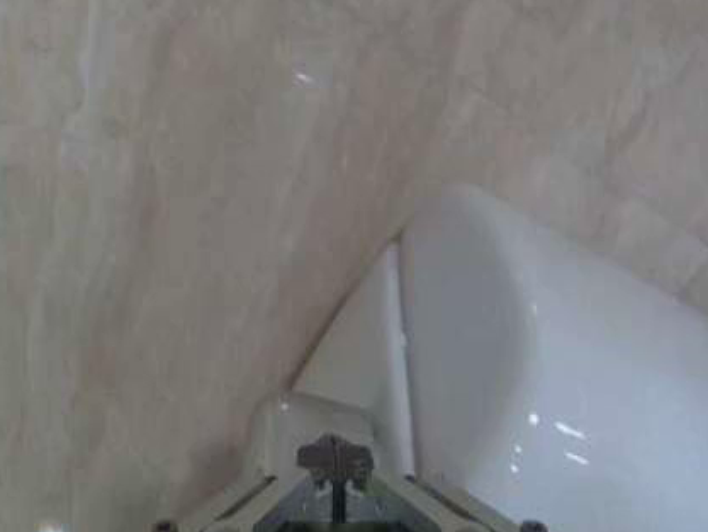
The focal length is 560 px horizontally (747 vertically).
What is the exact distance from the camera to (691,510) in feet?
0.690

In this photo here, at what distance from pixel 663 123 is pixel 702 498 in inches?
6.63

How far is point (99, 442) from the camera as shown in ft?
1.393

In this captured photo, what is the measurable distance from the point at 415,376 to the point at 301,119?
13.0 centimetres

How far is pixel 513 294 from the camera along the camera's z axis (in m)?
0.224

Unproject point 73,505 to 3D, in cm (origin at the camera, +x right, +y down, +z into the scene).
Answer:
(-24.8, 15.9, 46.3)

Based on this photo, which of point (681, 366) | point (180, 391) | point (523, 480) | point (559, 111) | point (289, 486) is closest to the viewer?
point (289, 486)

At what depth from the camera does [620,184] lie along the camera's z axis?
33.5cm

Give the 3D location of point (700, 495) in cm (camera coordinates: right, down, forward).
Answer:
(12.8, 6.4, 21.3)

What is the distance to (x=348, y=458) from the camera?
171mm

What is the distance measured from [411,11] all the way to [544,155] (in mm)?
100

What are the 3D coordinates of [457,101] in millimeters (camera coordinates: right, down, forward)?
(55, -67, 308)

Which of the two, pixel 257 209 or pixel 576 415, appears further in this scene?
pixel 257 209

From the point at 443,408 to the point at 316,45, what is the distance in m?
0.158

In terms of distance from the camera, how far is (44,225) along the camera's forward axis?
33.4cm

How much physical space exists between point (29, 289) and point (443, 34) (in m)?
0.291

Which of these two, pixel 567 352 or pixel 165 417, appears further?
pixel 165 417

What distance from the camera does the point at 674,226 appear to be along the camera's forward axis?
35.0cm

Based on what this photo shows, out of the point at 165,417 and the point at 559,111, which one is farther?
the point at 165,417

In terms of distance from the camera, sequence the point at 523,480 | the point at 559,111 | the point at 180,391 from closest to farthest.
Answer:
the point at 523,480 < the point at 559,111 < the point at 180,391

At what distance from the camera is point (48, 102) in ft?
0.981

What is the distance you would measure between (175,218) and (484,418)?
0.702ft

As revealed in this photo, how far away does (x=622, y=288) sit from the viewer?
284mm
